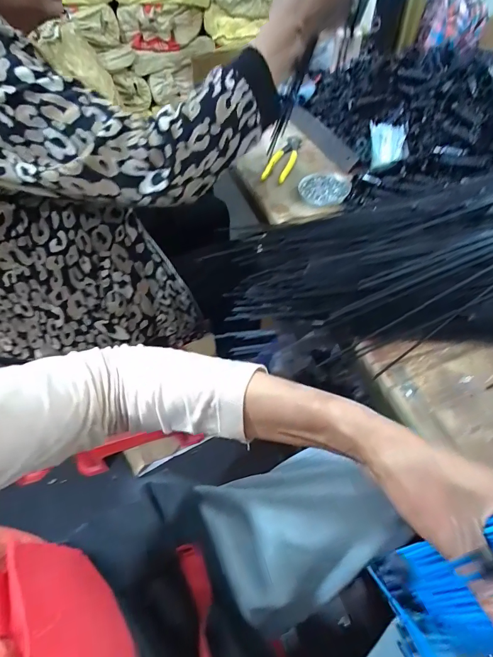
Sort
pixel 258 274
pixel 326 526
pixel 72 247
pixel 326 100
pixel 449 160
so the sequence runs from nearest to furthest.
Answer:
pixel 326 526 → pixel 258 274 → pixel 72 247 → pixel 449 160 → pixel 326 100

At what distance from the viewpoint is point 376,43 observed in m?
0.923

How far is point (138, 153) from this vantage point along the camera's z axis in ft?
1.284

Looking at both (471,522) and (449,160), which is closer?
(471,522)

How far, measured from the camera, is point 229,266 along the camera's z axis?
2.173 ft

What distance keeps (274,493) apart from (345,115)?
756 millimetres

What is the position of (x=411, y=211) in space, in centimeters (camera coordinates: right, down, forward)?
(22.2, -15.8, 47.7)

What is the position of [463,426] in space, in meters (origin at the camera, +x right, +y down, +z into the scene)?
(0.220, 0.099, 0.360)

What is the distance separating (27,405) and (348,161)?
65.6cm

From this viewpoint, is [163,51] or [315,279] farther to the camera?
[163,51]

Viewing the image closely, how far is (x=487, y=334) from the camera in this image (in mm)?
417

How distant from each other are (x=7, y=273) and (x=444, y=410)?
61.8 cm

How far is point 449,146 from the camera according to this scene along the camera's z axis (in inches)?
24.32

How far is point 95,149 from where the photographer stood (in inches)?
14.79

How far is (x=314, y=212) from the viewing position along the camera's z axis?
58.7 centimetres

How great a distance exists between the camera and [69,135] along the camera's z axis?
387mm

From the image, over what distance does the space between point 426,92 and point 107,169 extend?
651mm

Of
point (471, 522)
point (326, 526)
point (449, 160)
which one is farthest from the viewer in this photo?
point (449, 160)

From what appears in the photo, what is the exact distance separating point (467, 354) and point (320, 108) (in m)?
0.659

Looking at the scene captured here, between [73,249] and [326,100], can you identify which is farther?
[326,100]

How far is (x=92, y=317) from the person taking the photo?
615 mm

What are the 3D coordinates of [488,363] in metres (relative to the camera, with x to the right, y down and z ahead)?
(0.279, 0.040, 0.409)

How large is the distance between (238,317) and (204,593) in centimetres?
30.1
